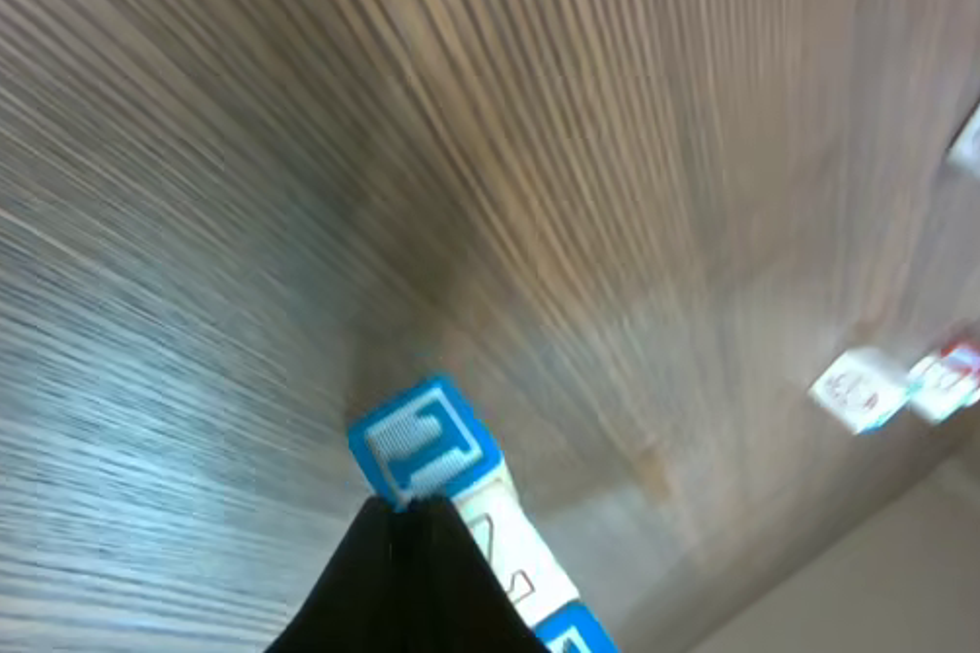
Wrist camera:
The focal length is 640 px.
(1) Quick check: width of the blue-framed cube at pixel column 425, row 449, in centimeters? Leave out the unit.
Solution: 2.9
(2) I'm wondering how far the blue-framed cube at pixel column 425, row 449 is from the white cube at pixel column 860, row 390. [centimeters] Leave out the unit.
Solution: 27.1
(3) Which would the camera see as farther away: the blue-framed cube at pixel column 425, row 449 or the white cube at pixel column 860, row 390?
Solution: white cube
